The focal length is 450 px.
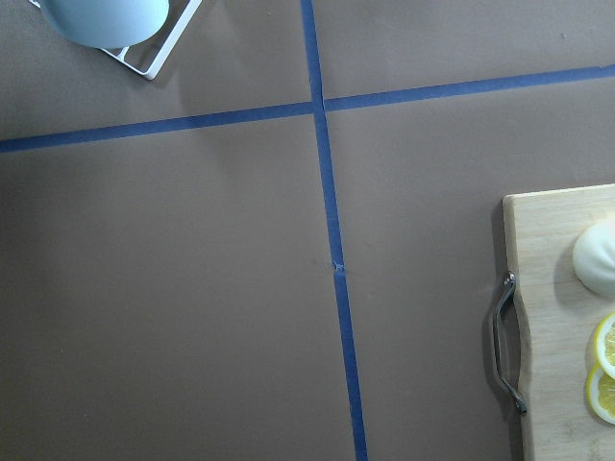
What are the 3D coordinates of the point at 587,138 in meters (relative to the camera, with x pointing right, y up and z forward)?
(0.228, 0.077, 0.364)

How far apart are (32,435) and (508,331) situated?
40.2 centimetres

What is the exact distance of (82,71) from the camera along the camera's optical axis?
358mm

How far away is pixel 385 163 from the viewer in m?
0.363

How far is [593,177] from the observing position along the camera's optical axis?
1.196 ft

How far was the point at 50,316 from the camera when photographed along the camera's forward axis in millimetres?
364

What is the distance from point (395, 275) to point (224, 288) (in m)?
0.140

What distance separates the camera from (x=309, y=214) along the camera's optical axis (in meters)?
0.364

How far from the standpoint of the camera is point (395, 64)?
36.1cm

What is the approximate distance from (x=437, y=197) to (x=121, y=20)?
256mm

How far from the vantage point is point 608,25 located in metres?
0.361

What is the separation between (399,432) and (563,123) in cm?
28.7

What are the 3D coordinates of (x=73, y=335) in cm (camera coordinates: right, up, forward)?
(-19.2, -8.4, 36.4)

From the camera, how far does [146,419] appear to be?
1.205 feet

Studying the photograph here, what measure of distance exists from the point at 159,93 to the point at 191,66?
0.110 feet

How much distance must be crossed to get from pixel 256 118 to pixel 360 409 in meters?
0.253

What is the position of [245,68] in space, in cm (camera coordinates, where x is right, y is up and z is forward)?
(-5.0, 13.2, 35.9)

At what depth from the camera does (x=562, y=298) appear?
1.153 ft
